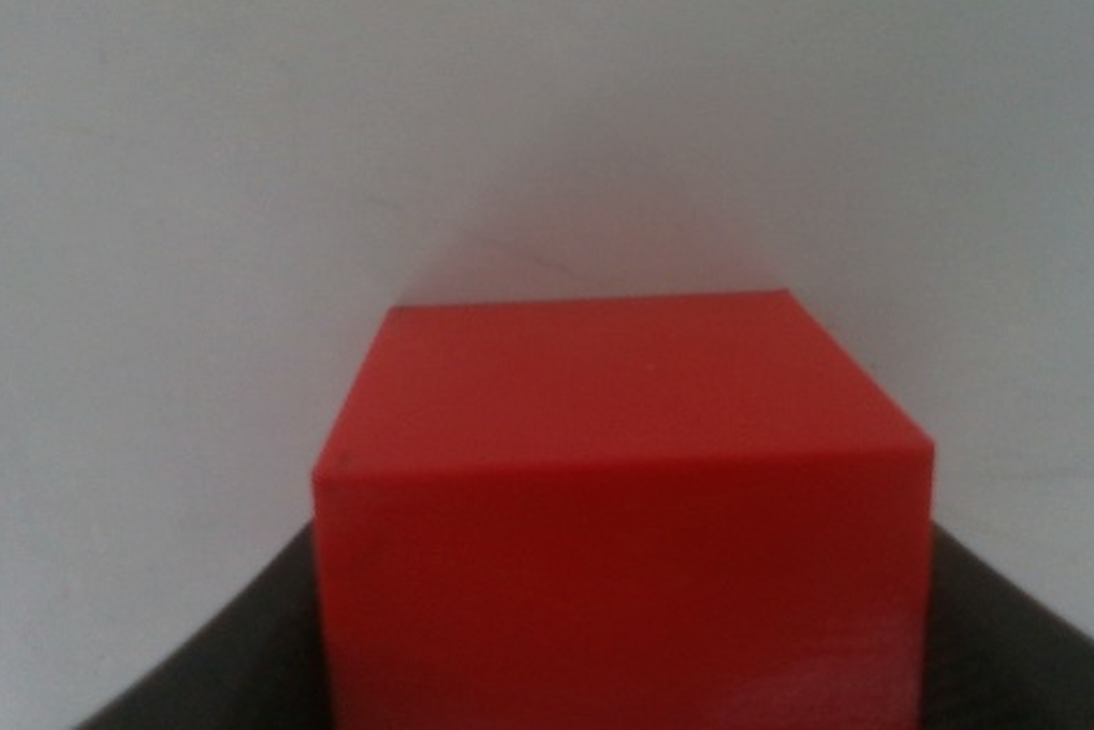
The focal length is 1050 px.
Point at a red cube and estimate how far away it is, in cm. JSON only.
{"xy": [626, 473], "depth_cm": 8.8}
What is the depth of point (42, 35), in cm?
11.8
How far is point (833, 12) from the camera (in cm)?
12.1
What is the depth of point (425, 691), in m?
0.091
